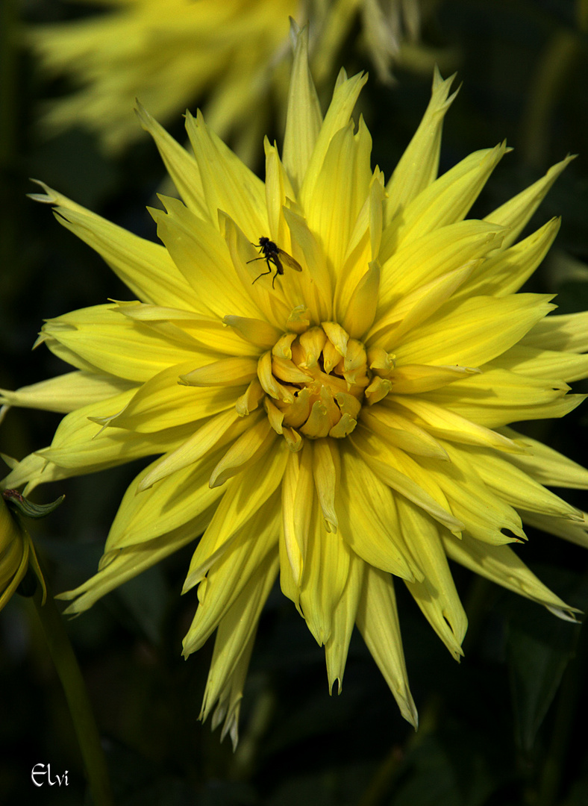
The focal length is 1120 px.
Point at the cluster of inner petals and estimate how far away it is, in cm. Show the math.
Location: (320, 383)
Opposite edges: (265, 405), (391, 355)
Span in pixels = √((391 - 265)² + (405 - 355)²) = 136 px
True span ≈ 2.7 cm
Depth = focal length · true span / span in pixels = 1120 · 2.7 / 136 = 22.2 cm
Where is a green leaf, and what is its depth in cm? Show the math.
Location: (536, 666)
Opposite edges: (524, 751), (542, 610)
Span in pixels = √((542 - 524)² + (751 - 610)²) = 142 px
True span ≈ 3.0 cm
Depth = focal length · true span / span in pixels = 1120 · 3.0 / 142 = 23.7 cm
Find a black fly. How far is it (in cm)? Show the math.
Location: (274, 259)
Opposite edges: (253, 243), (301, 271)
Span in pixels = √((301 - 253)² + (271 - 243)²) = 56 px
True span ≈ 1.1 cm
Depth = focal length · true span / span in pixels = 1120 · 1.1 / 56 = 22.0 cm
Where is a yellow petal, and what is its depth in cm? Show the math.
Location: (236, 651)
Opposite edges: (213, 728), (268, 557)
Span in pixels = √((268 - 213)² + (728 - 557)²) = 180 px
True span ≈ 3.7 cm
Depth = focal length · true span / span in pixels = 1120 · 3.7 / 180 = 23.0 cm
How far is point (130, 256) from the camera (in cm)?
22.7
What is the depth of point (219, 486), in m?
0.218
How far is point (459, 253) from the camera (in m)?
0.216
